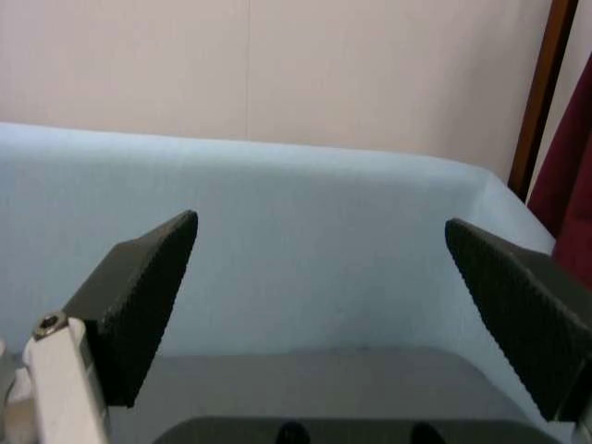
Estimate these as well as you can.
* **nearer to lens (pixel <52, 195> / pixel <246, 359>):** pixel <52, 195>
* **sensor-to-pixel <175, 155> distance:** 0.34 meters
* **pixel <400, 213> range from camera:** 0.38 meters
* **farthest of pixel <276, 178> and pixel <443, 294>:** pixel <443, 294>
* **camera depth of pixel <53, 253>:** 0.34 meters
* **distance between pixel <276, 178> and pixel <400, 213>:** 0.16 meters
